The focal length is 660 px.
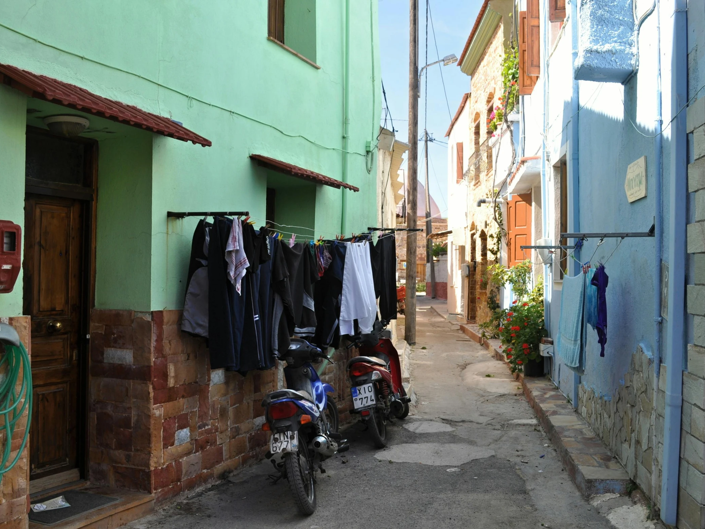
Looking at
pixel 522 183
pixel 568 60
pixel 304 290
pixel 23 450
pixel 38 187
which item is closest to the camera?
pixel 23 450

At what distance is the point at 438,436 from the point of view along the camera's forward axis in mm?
7542

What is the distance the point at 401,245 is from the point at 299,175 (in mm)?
32873

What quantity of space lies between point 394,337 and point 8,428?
10.8 m

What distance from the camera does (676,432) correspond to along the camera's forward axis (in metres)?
4.34

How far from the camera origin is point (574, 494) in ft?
17.9

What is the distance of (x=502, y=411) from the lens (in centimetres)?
893

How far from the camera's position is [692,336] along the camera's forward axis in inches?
168

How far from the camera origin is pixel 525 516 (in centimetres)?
500

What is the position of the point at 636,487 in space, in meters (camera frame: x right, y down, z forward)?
(2.23, 1.76, 5.14)

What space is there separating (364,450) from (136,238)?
3.39 metres

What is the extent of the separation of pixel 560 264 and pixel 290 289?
14.7 ft

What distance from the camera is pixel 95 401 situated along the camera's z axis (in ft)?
17.3

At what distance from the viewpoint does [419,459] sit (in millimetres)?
6597

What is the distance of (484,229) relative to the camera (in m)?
18.3

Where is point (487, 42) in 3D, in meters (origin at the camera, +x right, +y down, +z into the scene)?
(3.52, -5.79, 17.09)

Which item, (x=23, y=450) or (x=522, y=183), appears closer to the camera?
(x=23, y=450)

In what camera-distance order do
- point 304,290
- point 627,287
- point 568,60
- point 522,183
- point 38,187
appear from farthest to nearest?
point 522,183 → point 568,60 → point 304,290 → point 627,287 → point 38,187

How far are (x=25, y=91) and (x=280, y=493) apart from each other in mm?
3598

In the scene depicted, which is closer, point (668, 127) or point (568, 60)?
point (668, 127)

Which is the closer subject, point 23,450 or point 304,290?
point 23,450

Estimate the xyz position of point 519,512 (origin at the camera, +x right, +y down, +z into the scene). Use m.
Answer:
(1.30, 1.92, 5.08)

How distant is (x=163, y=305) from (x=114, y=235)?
0.68 metres
